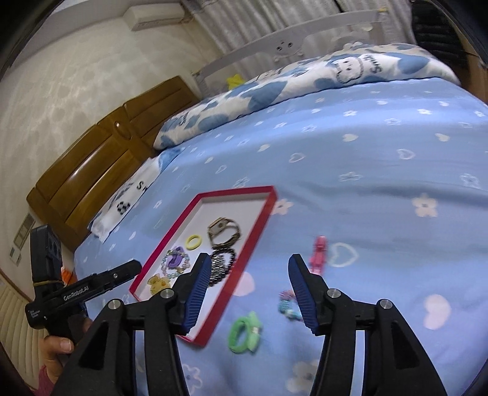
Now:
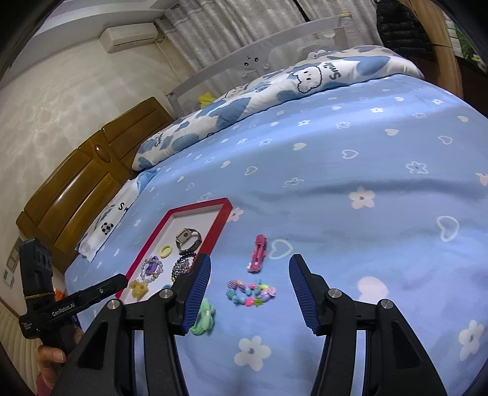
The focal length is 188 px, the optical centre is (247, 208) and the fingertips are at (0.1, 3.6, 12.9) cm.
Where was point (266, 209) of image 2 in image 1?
[321, 204]
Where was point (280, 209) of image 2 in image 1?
[338, 207]
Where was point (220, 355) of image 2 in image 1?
[268, 379]
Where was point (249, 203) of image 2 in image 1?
[299, 195]
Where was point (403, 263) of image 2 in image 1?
[463, 281]
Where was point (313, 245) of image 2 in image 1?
[380, 253]
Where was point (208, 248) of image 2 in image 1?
[251, 245]
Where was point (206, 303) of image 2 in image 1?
[253, 318]
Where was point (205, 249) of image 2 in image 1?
[248, 246]
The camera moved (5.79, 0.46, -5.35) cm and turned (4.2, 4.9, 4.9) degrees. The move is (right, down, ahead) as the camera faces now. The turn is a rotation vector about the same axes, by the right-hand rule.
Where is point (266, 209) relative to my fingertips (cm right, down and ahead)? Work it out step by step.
In image 1: (321, 204)
Lens distortion: too large to triangulate
Depth ≈ 34.6 cm
Right of the camera = (x - centre x) · depth / focal length = (266 - 247) · 34.6 / 188 = 3.5 cm
Down from the camera = (y - centre y) · depth / focal length = (209 - 208) · 34.6 / 188 = 0.2 cm
Offset = (right, down, depth) - fingertips = (3.5, 0.2, 34.6) - (0.1, 3.6, 12.9) = (3.4, -3.4, 21.7) cm
Between the fingers? no
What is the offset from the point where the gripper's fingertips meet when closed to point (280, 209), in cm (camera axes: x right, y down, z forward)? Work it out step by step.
In image 1: (338, 207)
Lens distortion: too large to triangulate
Depth ≈ 32.7 cm
Right of the camera = (x - centre x) · depth / focal length = (280 - 247) · 32.7 / 188 = 5.7 cm
Down from the camera = (y - centre y) · depth / focal length = (209 - 208) · 32.7 / 188 = 0.2 cm
Offset = (right, down, depth) - fingertips = (5.7, 0.2, 32.7) - (0.1, 3.6, 12.9) = (5.6, -3.4, 19.8) cm
Between the fingers? no
